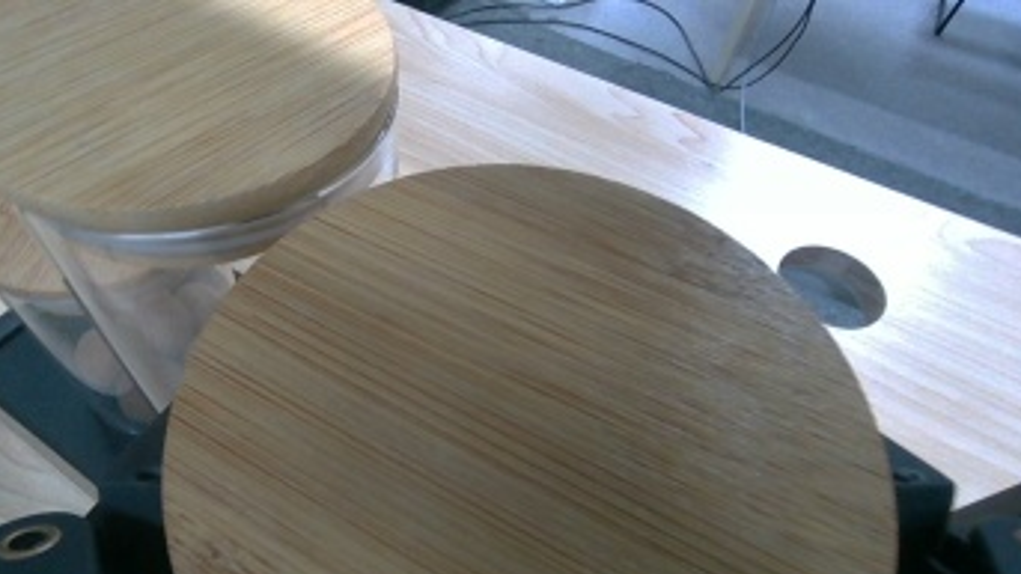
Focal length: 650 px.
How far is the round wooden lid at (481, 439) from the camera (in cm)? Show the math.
Real span ~ 7.1 cm
Edges: (167, 441), (879, 437)
Apparent span = sqrt((879 - 167)**2 + (441 - 437)**2) = 712 px
Depth = focal length * real span / apparent span = 650 * 7.1 / 712 = 6.5 cm
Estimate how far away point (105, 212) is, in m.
0.082
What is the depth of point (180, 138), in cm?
8.9
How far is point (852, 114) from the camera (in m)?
1.397
